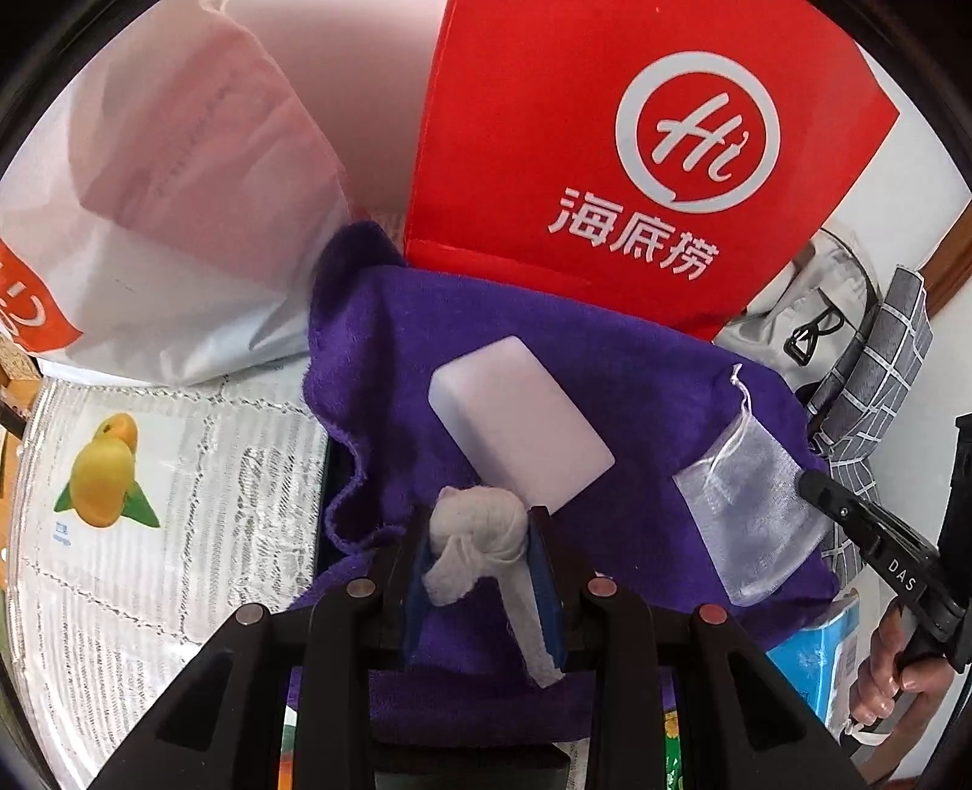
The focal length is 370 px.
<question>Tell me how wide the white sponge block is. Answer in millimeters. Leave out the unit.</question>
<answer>54</answer>
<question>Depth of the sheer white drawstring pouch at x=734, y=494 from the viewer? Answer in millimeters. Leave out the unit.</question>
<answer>191</answer>
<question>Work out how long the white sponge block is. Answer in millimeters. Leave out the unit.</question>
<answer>79</answer>
